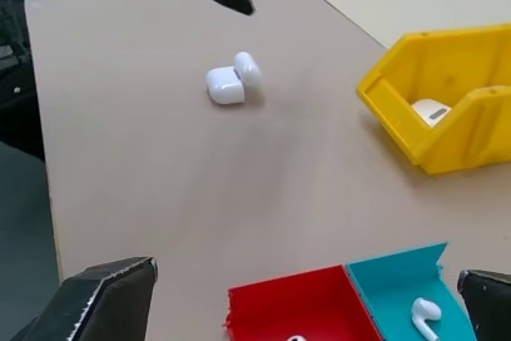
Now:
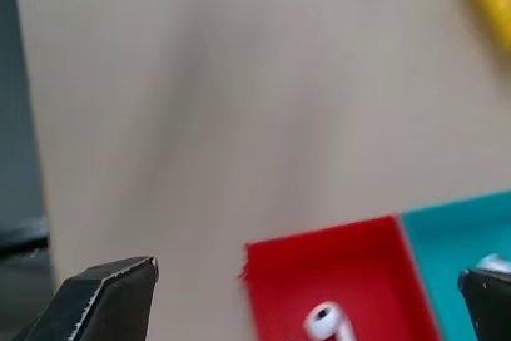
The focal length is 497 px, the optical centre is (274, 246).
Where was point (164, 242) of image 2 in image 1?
[159, 303]
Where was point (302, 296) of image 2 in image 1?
[275, 333]
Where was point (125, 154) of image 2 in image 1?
[127, 245]
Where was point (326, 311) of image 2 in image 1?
[296, 340]
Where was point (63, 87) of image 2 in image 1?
[77, 202]
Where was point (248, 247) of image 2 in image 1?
[231, 293]
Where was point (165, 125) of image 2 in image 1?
[160, 225]
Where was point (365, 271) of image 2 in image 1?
[324, 315]
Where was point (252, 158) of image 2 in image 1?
[229, 244]
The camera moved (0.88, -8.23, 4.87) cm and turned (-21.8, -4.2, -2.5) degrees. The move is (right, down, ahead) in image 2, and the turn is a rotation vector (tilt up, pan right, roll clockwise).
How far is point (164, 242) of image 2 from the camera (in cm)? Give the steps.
Match in image 1: (159, 303)
Lens distortion: small
With the camera's turn undone = (159, 303) rotated by (21.8, 4.2, 2.5) degrees = (196, 106)
Shift in y = 106 - 242 = -136 px
Pixels from centre = 106 - 246 = -140 px
Depth = (focal length × move down - pixels from centre × move ahead) / shift = (497 × (-8.23) - (-140) × 4.87) / (-136) = (-4090.31 - (-681.8)) / (-136) = -3408.51 / (-136) = 25.1 cm
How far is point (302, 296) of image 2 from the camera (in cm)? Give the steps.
Match in image 1: (275, 333)
Lens distortion: small
With the camera's turn undone = (275, 333) rotated by (21.8, 4.2, 2.5) degrees = (312, 142)
Shift in y = 142 - 296 = -154 px
Pixels from centre = 142 - 246 = -104 px
Depth = (focal length × move down - pixels from centre × move ahead) / shift = (497 × (-8.23) - (-104) × 4.87) / (-154) = (-4090.31 - (-506.48)) / (-154) = -3583.83 / (-154) = 23.3 cm
